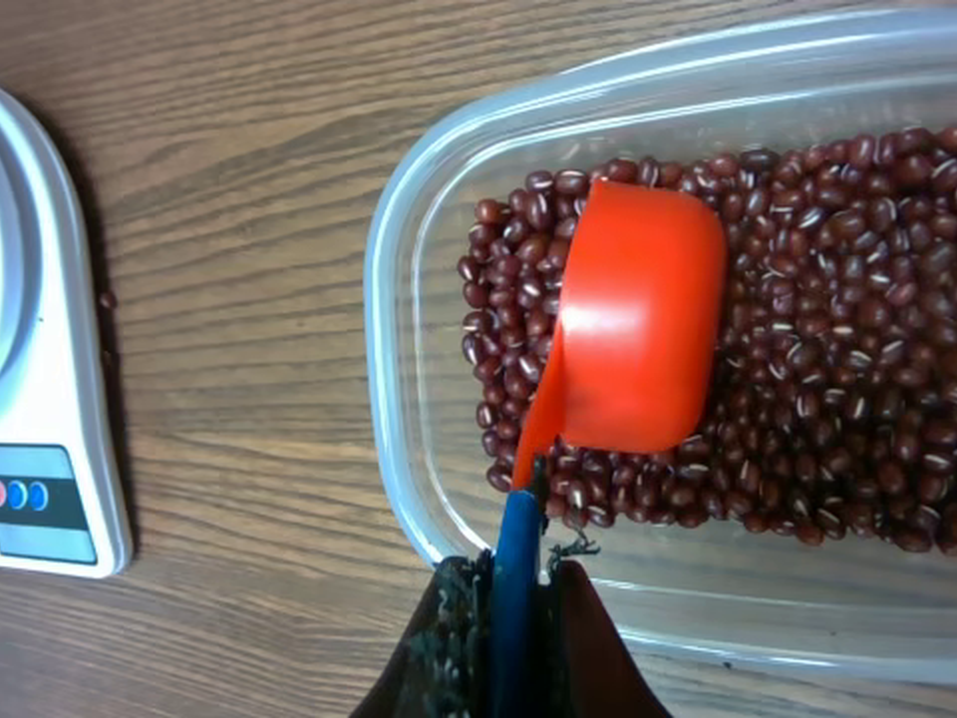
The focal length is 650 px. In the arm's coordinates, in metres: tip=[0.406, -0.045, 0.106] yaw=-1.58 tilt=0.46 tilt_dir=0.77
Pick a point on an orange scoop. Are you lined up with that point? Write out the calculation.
Orange scoop: pixel (621, 395)
Spot straight below the gripper: (634, 459)
Error right in the image ≈ 0.002 m
Error up in the image ≈ 0.021 m
Image right, in the arm's axes = (cos(yaw), sin(yaw)) = (cos(-1.58), sin(-1.58)) = (-0.009, -1.000)
Image up, in the arm's axes = (-sin(yaw), cos(yaw)) = (1.000, -0.009)
Move = error right × image right + error up × image up = 0.002 × (-0.009, -1.000) + 0.021 × (1.000, -0.009) = (0.021, -0.002) m
New position = tip + move = (0.406, -0.045) + (0.021, -0.002) = (0.427, -0.047) m
Distance to move = √(0.021² + (-0.002)²) = 0.021 m
Lined up (within 0.02 m)? 0.021 ≥ 0.02, so no
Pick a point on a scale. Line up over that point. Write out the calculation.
Scale: pixel (12, 505)
Spot straight below the gripper: (634, 459)
Error right in the image ≈ -0.284 m
Error up in the image ≈ -0.055 m
Image right, in the arm's axes = (cos(yaw), sin(yaw)) = (cos(-1.58), sin(-1.58)) = (-0.009, -1.000)
Image up, in the arm's axes = (-sin(yaw), cos(yaw)) = (1.000, -0.009)
Move = error right × image right + error up × image up = -0.284 × (-0.009, -1.000) + (-0.055) × (1.000, -0.009) = (-0.052, 0.284) m
New position = tip + move = (0.406, -0.045) + (-0.052, 0.284) = (0.354, 0.239) m
Distance to move = √((-0.052)² + 0.284²) = 0.289 m
Lined up to begin with (within 0.02 m)? 0.289 ≥ 0.02, so no
